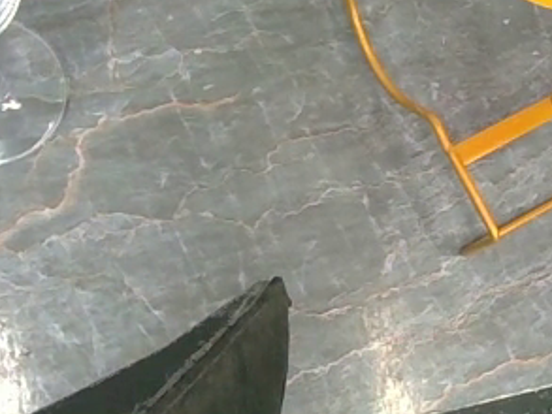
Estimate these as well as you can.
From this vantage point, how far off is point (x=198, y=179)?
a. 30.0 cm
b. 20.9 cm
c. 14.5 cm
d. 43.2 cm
d

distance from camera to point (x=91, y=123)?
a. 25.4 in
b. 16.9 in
b

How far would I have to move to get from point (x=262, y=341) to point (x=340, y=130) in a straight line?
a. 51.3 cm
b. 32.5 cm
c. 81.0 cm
b

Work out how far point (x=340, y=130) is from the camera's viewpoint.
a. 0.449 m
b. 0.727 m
a

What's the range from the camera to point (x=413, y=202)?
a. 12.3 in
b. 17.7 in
b

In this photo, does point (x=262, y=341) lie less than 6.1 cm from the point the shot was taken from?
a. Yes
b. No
b

